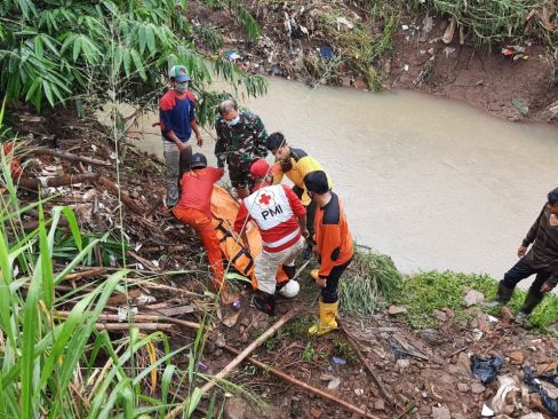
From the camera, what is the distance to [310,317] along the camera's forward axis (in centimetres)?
375

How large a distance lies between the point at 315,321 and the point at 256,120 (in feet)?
5.98

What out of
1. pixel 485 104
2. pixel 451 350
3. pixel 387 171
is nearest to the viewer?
pixel 451 350

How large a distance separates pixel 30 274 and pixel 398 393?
2.50 m

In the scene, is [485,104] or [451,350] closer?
[451,350]

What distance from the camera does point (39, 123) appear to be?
14.5 ft

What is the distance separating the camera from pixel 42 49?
3.51 m

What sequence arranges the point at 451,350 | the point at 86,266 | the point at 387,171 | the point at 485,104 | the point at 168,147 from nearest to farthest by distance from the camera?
the point at 86,266
the point at 451,350
the point at 168,147
the point at 387,171
the point at 485,104

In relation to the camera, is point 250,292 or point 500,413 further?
point 250,292

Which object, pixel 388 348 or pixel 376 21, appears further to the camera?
pixel 376 21

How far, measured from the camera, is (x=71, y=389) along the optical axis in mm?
1683

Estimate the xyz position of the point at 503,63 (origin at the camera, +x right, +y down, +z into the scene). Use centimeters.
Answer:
(366, -238, 847)

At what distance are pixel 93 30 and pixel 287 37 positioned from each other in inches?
221

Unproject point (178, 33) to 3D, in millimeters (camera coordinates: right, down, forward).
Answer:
(-1177, -2061, 5897)

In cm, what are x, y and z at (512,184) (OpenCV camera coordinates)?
(287, -30, 639)

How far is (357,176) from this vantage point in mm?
6197

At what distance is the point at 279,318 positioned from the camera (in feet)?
12.1

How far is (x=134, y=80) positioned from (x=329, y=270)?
8.72ft

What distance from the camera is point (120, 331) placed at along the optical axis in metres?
2.71

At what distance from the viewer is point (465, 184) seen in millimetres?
6301

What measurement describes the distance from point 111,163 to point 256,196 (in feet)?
6.60

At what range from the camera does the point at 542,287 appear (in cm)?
374

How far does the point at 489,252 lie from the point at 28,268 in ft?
15.4
